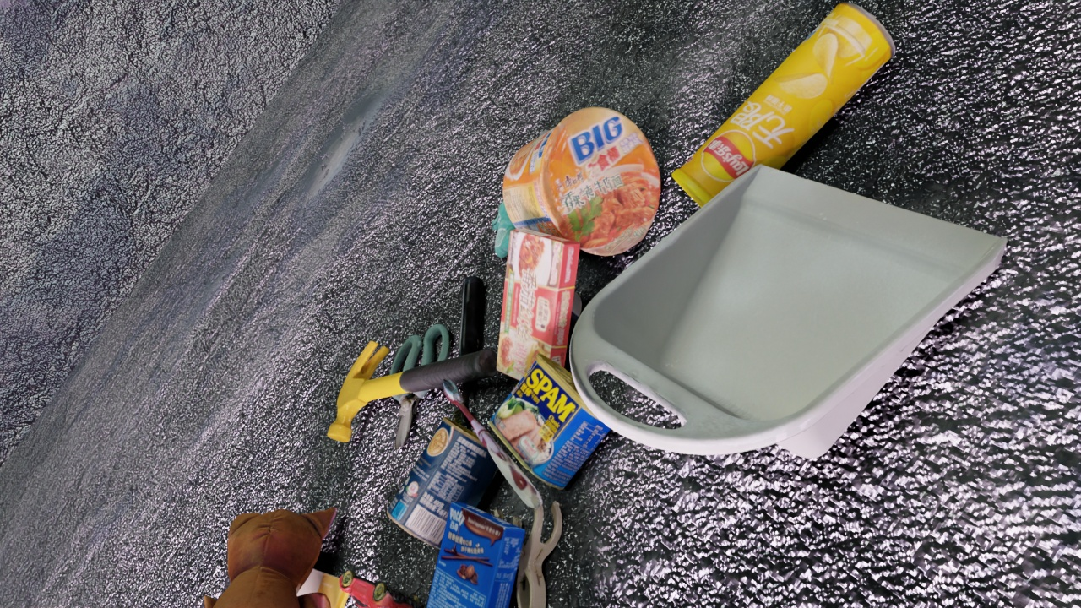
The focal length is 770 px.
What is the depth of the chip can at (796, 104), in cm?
71.4
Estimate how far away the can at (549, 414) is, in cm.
72.0
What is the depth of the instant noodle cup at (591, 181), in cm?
83.3
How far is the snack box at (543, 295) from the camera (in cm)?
78.3
